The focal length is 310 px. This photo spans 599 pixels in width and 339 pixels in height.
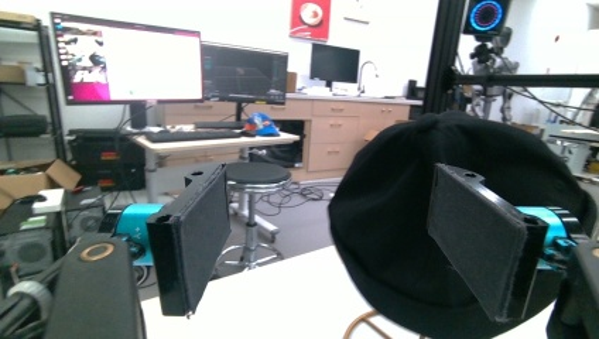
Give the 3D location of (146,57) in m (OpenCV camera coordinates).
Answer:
(-0.736, -0.538, 1.461)

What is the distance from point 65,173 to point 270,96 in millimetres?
1555

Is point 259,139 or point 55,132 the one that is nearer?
point 259,139

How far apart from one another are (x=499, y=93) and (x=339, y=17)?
1877 millimetres

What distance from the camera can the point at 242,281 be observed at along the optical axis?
44.3 centimetres

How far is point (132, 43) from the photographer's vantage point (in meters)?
1.412

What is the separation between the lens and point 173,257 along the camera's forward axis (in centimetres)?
7.3

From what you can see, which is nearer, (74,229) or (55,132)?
(74,229)

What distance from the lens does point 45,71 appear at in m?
2.244

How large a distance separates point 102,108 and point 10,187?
0.986 metres

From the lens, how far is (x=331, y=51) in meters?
3.358

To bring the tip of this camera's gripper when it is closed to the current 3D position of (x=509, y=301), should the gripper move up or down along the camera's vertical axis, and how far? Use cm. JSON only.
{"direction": "down", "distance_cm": 2.4}

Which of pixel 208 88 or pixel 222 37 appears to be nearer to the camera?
pixel 208 88

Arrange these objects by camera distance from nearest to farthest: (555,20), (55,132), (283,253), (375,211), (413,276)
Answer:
(413,276), (375,211), (283,253), (55,132), (555,20)

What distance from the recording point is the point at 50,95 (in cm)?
229.6

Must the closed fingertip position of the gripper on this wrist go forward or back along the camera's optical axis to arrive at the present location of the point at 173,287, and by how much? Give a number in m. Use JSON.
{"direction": "back", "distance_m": 0.038}

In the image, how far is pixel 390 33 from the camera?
368.9 cm

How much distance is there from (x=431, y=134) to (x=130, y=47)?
5.183 feet

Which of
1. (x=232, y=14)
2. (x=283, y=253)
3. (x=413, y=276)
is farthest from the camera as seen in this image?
(x=232, y=14)

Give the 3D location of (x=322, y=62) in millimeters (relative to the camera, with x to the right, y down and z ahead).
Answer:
(251, -1162, 3343)

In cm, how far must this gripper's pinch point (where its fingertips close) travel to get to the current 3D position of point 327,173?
311.4

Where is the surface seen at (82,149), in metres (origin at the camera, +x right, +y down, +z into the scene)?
(-1.640, -0.154, 2.299)

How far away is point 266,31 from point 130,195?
1.986 m

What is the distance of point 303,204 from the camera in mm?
2545

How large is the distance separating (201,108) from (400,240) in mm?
2443

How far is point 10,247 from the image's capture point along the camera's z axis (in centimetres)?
110.6

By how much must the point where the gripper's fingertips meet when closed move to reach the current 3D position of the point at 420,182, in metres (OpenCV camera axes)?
(0.076, 0.002, 0.103)
